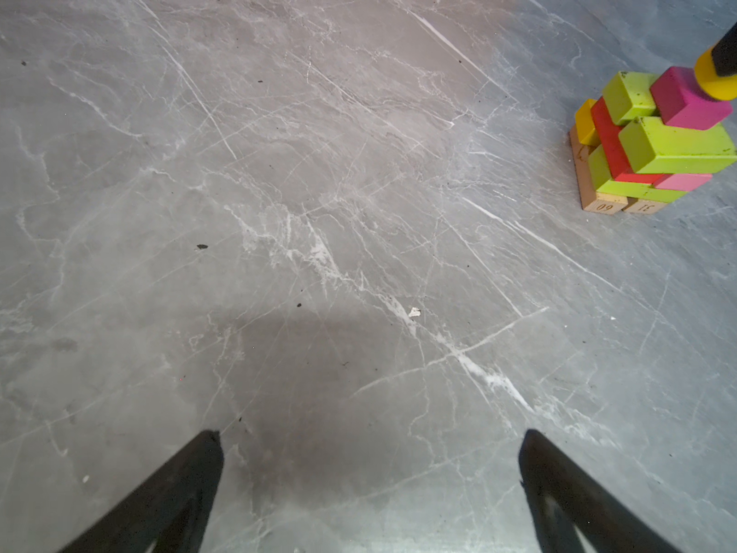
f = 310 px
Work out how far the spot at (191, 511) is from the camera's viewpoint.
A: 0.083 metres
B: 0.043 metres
A
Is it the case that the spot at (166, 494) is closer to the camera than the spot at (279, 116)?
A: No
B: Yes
B
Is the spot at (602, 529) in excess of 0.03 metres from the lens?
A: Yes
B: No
A
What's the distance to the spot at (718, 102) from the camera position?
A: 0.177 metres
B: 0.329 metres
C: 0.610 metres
A
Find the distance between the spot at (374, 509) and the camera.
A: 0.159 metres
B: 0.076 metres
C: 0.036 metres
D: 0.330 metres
A
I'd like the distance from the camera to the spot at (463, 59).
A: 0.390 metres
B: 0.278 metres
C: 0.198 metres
B
